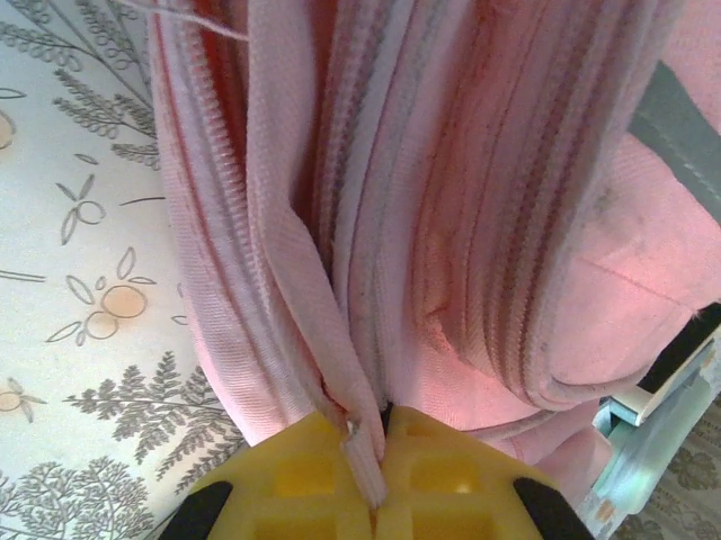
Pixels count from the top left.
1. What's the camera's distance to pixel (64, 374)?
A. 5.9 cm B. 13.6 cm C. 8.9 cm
B
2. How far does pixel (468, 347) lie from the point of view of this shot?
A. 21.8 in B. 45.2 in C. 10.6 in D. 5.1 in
D
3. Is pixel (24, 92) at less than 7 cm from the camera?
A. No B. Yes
A
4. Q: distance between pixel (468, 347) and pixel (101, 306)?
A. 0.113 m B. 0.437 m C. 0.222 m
A
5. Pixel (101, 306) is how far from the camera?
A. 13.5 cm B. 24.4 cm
A
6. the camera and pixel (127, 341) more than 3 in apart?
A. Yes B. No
A
